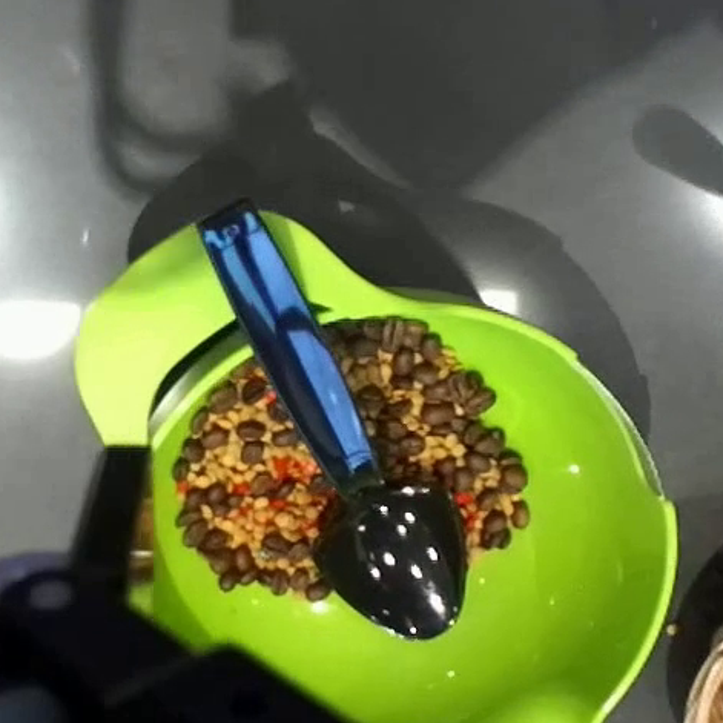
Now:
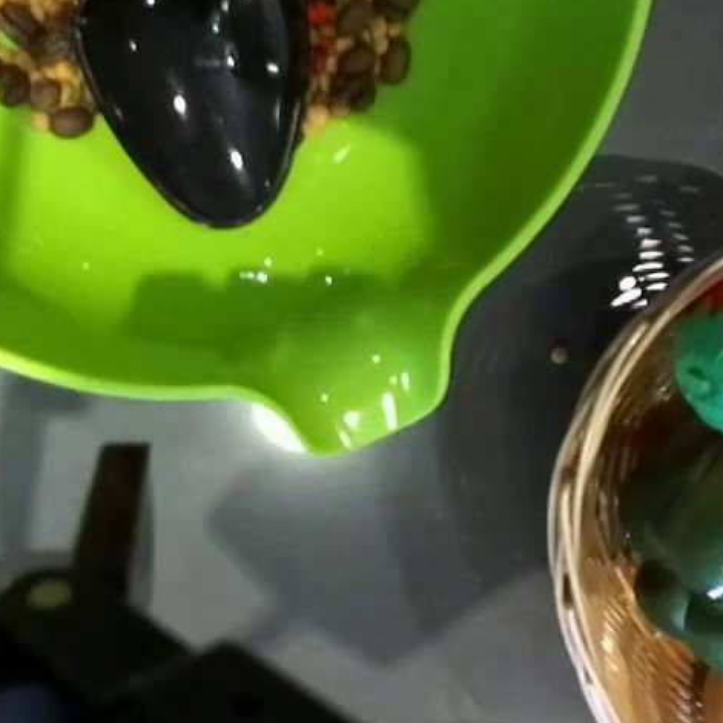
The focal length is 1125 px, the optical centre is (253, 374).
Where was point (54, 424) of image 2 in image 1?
out of view
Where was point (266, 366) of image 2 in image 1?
out of view
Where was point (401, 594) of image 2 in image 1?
out of view
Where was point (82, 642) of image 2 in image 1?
on the gripper
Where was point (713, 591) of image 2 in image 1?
out of view
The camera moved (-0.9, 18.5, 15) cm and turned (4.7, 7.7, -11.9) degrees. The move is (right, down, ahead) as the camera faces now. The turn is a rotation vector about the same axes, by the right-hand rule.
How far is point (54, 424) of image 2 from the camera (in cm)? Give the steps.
Same point in image 1: out of view, so can't triangulate
Estimated depth: about 31.8 cm
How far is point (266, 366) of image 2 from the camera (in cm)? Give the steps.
Same point in image 1: out of view, so can't triangulate
Estimated depth: about 24.9 cm
